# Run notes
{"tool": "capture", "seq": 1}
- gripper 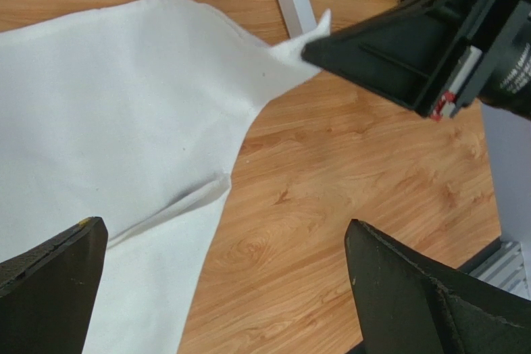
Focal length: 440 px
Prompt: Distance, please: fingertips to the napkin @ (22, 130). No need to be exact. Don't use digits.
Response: twenty-three centimetres

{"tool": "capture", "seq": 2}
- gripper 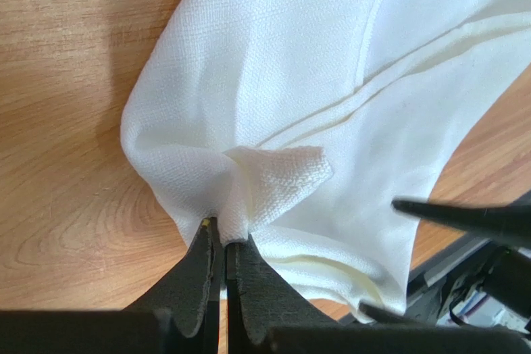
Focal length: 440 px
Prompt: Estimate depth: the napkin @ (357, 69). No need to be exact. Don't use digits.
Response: nineteen centimetres

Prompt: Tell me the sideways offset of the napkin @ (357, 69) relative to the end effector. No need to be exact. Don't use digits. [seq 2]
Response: right: six centimetres

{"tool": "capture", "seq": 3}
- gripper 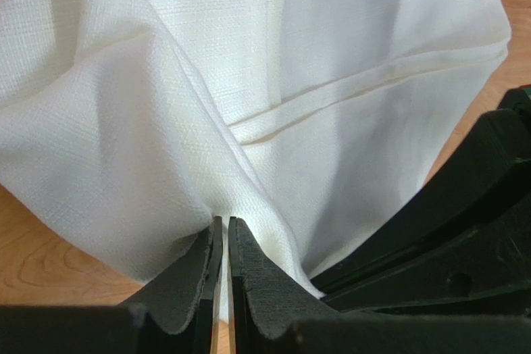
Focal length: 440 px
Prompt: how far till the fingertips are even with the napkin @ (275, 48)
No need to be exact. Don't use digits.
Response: seven centimetres

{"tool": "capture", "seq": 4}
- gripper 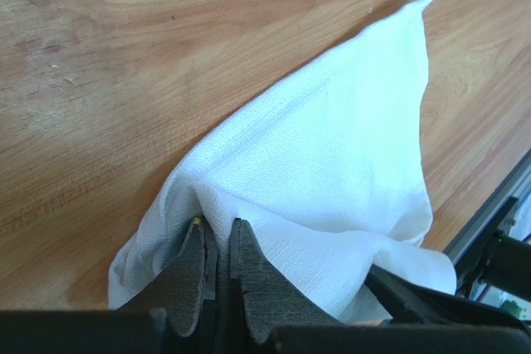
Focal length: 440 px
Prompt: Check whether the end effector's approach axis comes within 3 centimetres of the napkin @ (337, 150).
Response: no

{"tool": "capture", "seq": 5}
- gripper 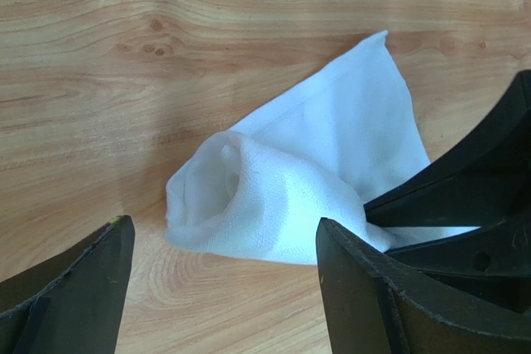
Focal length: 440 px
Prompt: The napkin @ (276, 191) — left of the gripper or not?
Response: no

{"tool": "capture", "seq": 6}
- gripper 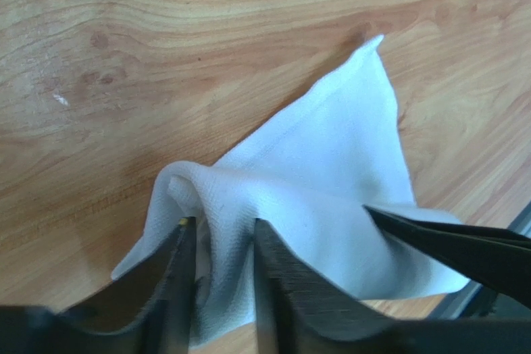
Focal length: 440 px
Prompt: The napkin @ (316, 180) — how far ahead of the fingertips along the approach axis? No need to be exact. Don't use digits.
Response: five centimetres

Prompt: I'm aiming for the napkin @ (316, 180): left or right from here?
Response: right

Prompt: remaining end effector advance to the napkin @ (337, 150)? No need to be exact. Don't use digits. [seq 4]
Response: six centimetres

